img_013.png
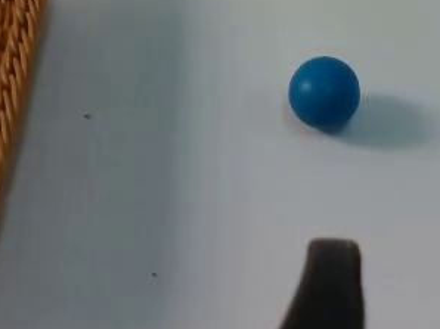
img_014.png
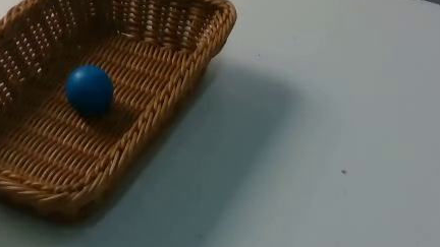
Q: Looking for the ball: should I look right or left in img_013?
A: right
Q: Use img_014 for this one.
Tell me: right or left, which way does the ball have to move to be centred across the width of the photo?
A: right
